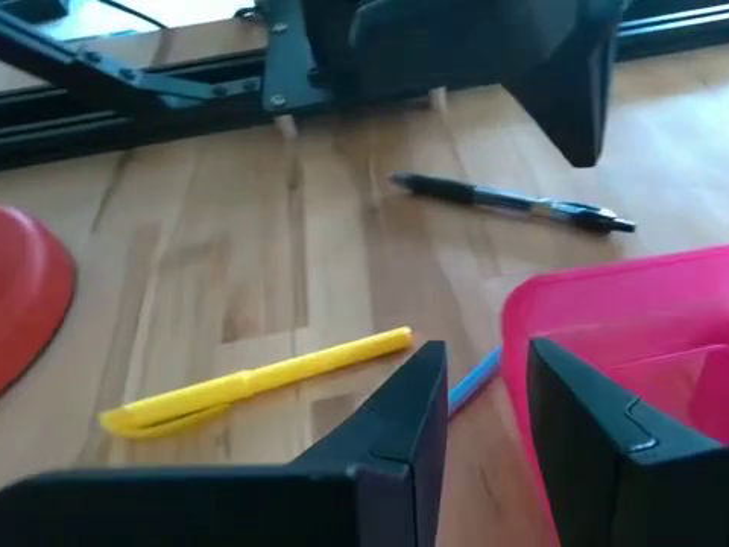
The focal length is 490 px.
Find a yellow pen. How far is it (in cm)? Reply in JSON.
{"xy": [261, 380], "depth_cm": 22.1}
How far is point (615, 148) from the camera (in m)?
0.315
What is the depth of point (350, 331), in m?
0.241
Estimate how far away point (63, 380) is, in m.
0.236
